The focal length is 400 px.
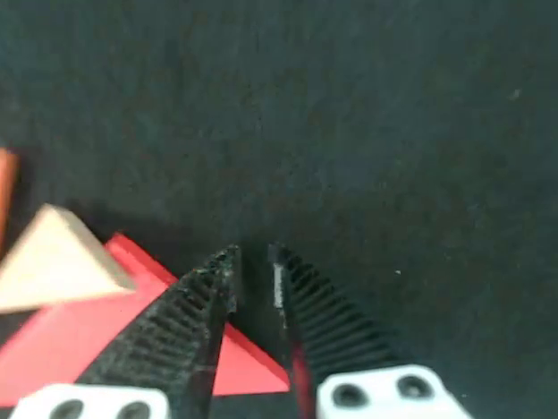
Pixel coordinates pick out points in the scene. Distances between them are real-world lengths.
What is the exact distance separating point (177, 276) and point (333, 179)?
0.05 metres

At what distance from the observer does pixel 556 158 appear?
0.409ft

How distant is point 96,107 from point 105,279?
0.150ft

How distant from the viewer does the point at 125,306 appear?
118 mm

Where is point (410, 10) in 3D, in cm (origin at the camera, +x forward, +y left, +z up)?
(10.8, -3.5, 5.3)

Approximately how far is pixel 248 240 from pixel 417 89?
2.52 inches

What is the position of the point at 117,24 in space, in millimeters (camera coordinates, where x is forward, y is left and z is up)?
(100, 40, 46)

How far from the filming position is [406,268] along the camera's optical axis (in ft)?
0.42

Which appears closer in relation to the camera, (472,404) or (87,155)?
(87,155)

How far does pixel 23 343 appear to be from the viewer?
0.12 metres

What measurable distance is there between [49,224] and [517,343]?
15.2 centimetres

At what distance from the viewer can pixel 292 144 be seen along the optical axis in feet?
0.37

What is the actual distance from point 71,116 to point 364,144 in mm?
79

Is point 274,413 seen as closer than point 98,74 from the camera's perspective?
No

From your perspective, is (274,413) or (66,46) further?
(274,413)

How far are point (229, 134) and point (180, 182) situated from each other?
19 mm

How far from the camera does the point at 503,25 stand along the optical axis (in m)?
0.11

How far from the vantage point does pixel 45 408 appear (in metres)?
0.07

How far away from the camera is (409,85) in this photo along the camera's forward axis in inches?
4.45

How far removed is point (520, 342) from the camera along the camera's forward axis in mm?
141

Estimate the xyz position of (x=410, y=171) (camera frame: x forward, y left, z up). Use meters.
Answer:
(0.120, -0.038, 0.011)
